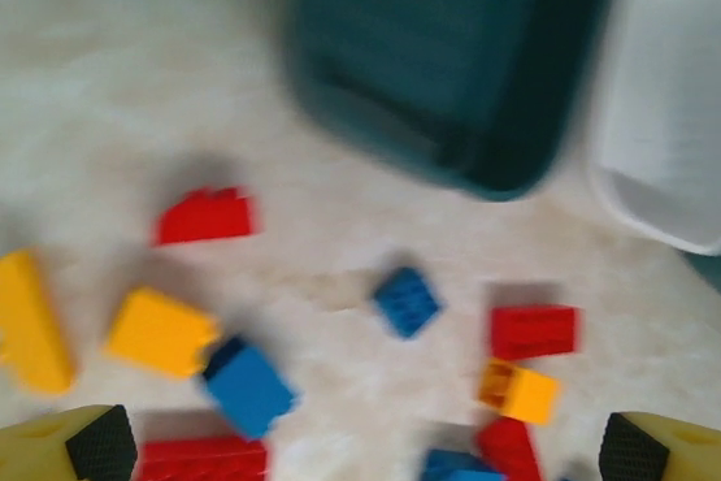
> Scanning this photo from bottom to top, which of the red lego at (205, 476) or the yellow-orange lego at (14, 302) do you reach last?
the yellow-orange lego
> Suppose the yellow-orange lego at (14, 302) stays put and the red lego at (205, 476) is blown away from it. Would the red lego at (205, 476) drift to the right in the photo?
yes
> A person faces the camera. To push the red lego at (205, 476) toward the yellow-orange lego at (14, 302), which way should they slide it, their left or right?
right
